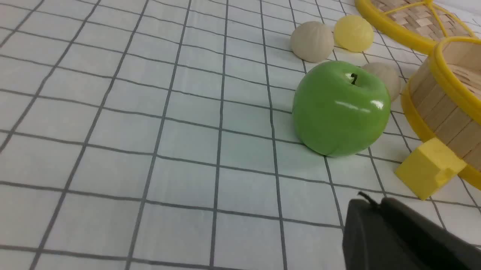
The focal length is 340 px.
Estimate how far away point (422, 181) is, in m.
0.29
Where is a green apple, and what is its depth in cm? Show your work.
Position in the image: (341, 107)
Opposite edges: (296, 90), (383, 130)
Size in the image = √((383 − 296)² + (130 − 90)²) = 96 px
Actual size ≈ 7.7 cm
Depth = focal length × actual size ÷ size in the image = 340 × 7.7 ÷ 96 = 27.3 cm
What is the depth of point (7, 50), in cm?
29.1
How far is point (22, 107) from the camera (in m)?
0.25
